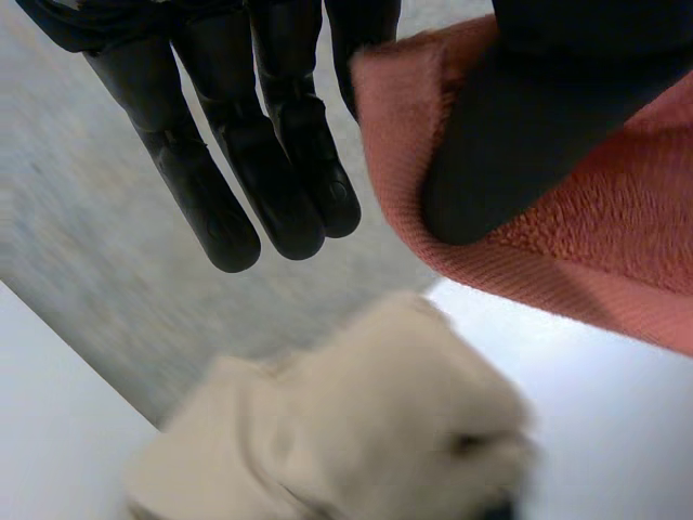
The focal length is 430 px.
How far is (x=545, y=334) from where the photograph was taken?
0.389 metres

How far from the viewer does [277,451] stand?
25.8 centimetres

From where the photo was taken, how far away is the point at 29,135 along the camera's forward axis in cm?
52.2

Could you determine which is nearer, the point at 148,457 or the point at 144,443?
the point at 148,457

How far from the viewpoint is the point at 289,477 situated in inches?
9.44

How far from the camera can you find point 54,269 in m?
0.542

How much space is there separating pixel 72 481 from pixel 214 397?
0.223 meters

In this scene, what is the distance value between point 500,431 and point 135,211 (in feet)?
1.678

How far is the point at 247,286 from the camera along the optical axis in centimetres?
59.8

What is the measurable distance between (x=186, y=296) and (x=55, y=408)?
193 millimetres

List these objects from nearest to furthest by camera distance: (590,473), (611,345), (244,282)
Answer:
1. (590,473)
2. (611,345)
3. (244,282)

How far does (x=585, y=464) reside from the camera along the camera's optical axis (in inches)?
10.33

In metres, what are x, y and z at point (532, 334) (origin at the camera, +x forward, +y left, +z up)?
(0.401, -0.175, -0.067)

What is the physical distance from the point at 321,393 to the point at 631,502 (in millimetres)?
180

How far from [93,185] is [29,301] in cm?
16.9

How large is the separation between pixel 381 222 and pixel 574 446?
0.414 m

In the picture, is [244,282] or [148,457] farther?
[244,282]

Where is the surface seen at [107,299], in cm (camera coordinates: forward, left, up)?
(55.9, 31.8, -4.7)

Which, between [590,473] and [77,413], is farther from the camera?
[77,413]

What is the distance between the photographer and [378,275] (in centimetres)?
64.1

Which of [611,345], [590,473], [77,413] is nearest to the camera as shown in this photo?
[590,473]

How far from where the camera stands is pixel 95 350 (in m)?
0.561

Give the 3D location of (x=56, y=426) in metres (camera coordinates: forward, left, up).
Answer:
(0.454, 0.314, -0.175)
